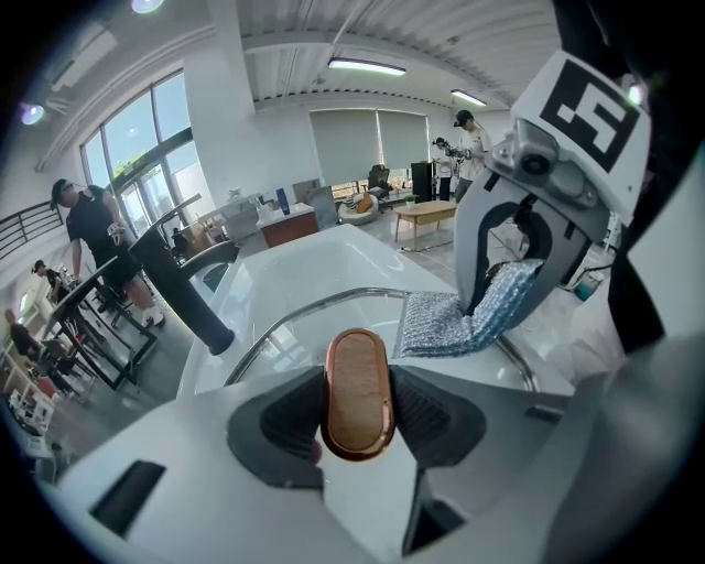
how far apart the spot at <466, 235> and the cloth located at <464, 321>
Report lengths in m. 0.06
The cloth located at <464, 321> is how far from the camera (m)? 0.11
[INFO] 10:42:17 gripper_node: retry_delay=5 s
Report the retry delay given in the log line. 5 s
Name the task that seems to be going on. Wiping a bathtub with a cloth
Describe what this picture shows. A fisheye view shows one gripper holding a brown oval object and another holding a blue-grey cloth over a white tub, with people and furniture in a bright, high-ceilinged room behind.
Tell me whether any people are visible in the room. Yes, several people are visible in the background.
